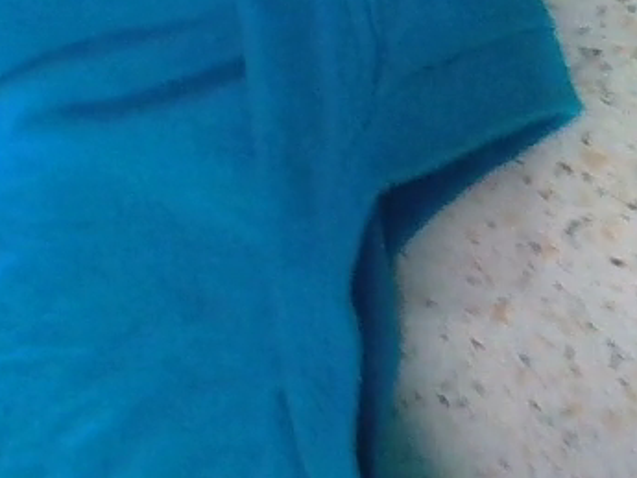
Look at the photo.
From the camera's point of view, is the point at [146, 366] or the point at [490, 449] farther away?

point at [146, 366]

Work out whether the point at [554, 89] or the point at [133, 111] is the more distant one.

point at [133, 111]

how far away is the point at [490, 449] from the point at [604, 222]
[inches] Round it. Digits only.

2

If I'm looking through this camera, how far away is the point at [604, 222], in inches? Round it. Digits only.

6

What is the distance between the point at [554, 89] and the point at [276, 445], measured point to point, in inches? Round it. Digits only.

4

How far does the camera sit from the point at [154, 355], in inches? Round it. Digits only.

7

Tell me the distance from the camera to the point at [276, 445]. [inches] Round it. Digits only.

7

